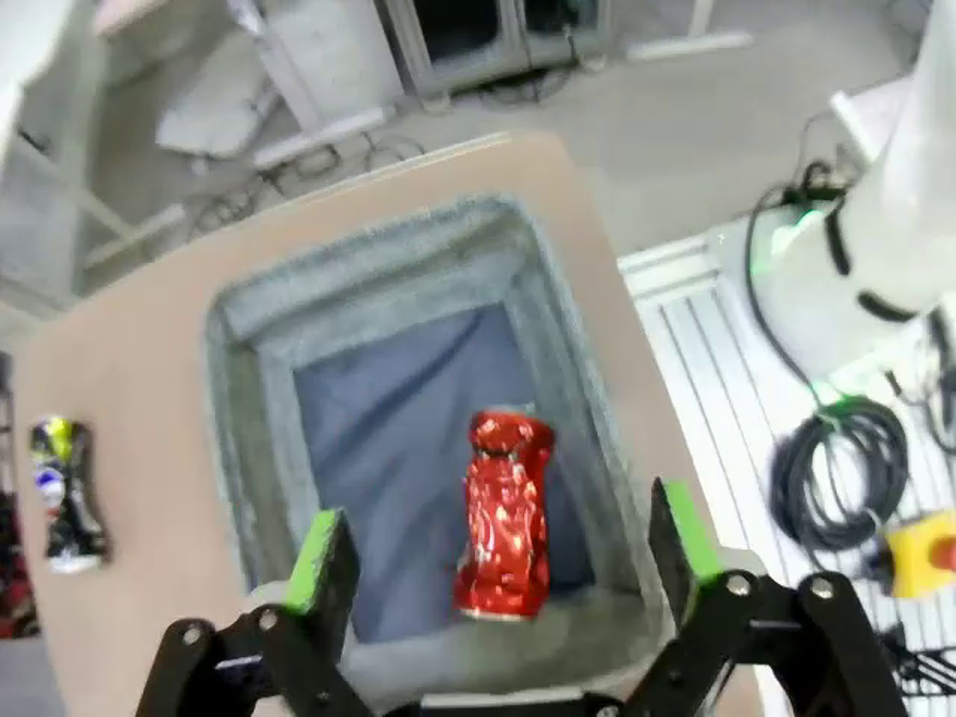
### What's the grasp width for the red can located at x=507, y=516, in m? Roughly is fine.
Roughly 0.05 m

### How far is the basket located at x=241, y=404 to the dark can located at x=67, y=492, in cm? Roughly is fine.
Roughly 19 cm

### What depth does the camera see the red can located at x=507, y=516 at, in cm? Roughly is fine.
Roughly 30 cm

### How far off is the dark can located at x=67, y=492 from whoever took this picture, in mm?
Roughly 344 mm

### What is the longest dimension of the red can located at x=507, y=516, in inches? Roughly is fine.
Roughly 5 in

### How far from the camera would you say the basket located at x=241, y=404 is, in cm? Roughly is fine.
Roughly 34 cm

